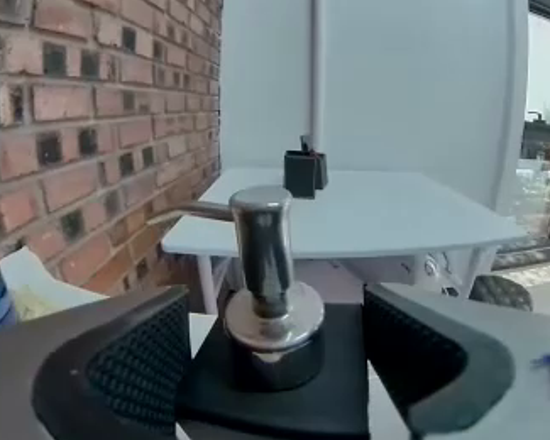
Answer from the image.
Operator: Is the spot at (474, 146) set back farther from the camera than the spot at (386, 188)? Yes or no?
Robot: yes
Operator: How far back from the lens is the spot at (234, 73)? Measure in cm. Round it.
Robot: Around 92 centimeters.
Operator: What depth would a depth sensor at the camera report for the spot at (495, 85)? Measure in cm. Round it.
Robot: Maybe 79 centimeters.
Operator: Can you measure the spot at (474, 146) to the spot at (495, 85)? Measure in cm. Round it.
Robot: Around 31 centimeters.
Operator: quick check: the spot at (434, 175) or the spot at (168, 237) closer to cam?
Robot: The spot at (168, 237) is in front.
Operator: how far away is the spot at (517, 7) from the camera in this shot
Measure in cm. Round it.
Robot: The depth is 59 centimeters.
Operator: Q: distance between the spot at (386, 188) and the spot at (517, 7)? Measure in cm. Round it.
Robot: They're about 112 centimeters apart.
